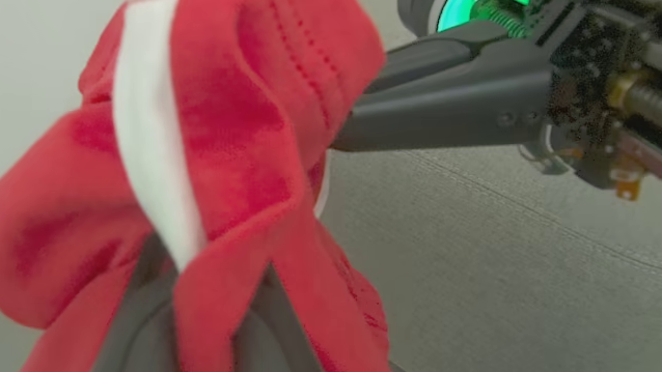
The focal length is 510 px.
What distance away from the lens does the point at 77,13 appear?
0.492 metres

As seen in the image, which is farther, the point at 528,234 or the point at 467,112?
the point at 528,234

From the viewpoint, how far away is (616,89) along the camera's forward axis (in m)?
0.135

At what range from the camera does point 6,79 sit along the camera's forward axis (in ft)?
1.503

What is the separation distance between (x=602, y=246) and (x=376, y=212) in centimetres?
16.2

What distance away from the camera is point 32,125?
514 mm

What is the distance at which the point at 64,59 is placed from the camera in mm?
507

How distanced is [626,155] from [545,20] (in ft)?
0.128

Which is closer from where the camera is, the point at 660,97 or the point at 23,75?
the point at 660,97

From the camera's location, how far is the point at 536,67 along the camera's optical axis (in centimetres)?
13.4

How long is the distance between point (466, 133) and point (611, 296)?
333 mm

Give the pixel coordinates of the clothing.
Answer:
(222, 194)

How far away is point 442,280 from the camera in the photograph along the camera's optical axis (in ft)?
1.518

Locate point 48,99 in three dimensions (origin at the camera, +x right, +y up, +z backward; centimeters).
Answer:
(-31.6, 9.6, -51.8)

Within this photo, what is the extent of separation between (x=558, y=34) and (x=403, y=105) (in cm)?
4.3

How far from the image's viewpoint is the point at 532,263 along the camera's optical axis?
16.79 inches

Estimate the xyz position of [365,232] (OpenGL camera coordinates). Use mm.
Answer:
(29, -41, -481)
